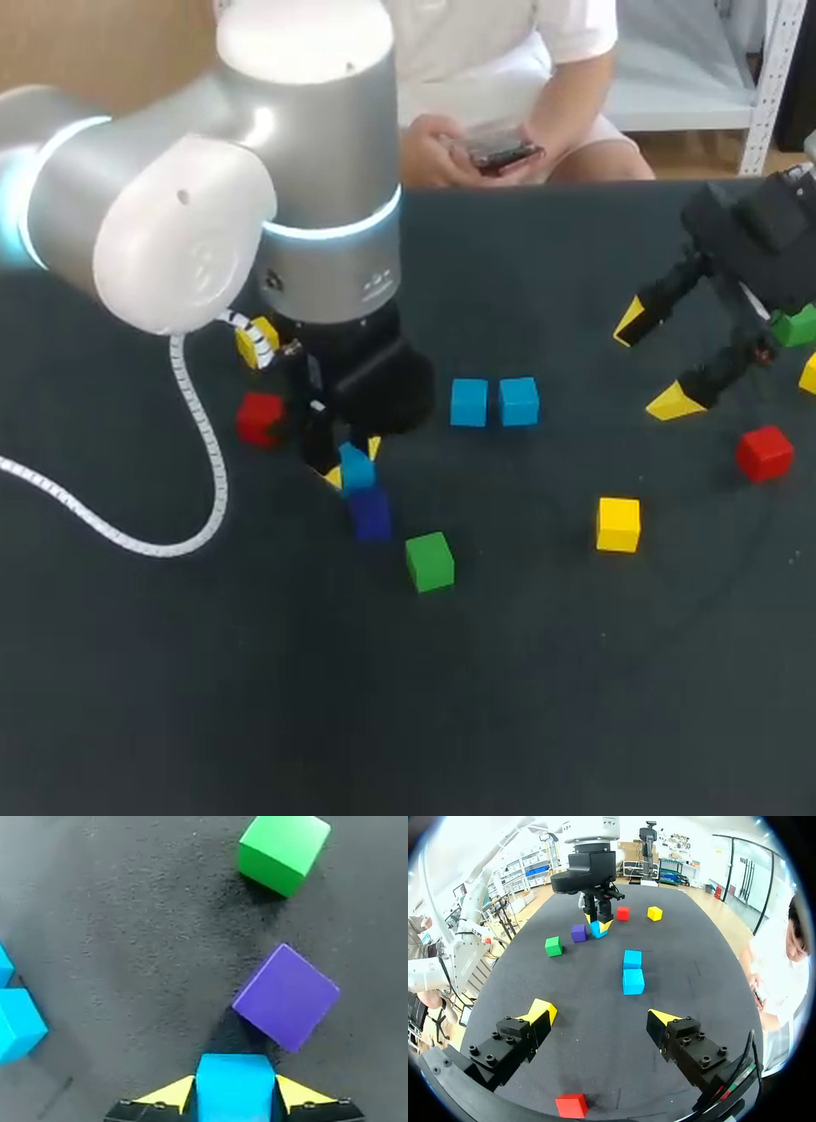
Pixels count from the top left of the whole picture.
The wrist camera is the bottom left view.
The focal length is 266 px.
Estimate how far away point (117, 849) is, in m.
0.124
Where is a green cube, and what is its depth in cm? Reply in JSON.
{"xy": [284, 844], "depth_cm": 9.5}
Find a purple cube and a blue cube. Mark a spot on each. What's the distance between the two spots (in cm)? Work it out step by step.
Purple cube: pixel (286, 999), depth ≈ 9.4 cm
Blue cube: pixel (233, 1096), depth ≈ 9.5 cm
Offset in the image plane ≈ 4.2 cm
Depth offset = 9.5 - 9.4 = 0.1 cm
Total distance = sqrt(offset in the image plane^2 + depth offset^2) = sqrt(4.2^2 + 0.1^2) = 4.2 cm
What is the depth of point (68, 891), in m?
0.123
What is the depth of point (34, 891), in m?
0.122
